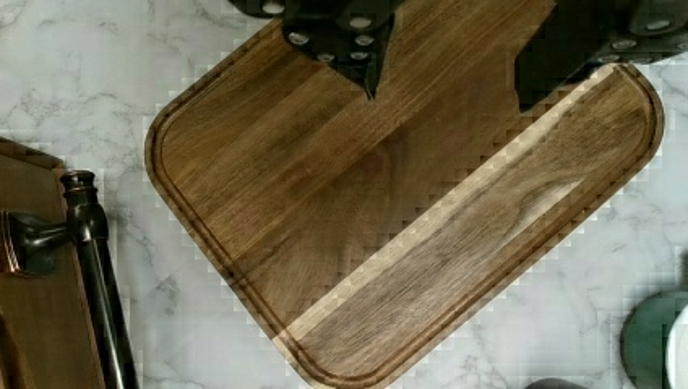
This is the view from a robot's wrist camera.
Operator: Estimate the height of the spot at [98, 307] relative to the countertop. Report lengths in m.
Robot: 0.083 m
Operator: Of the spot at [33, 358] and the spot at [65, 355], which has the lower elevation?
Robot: the spot at [65, 355]
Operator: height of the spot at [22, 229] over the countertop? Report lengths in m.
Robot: 0.090 m
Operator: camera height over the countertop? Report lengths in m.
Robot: 0.440 m
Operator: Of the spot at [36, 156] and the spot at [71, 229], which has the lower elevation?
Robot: the spot at [36, 156]
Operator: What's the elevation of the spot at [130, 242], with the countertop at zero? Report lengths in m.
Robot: 0.000 m
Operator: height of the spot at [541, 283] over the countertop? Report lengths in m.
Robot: 0.000 m
